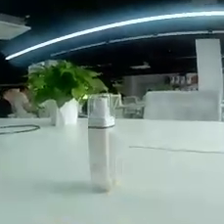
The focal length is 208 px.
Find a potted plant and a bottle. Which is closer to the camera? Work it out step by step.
Potted plant: at (66, 84), depth: about 87.5 cm
Bottle: at (101, 150), depth: about 24.9 cm
Compare the depths: 24.9 < 87.5
Closer to the camera: bottle
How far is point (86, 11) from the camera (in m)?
3.35
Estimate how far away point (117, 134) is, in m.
0.69
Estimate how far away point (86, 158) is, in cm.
41.1
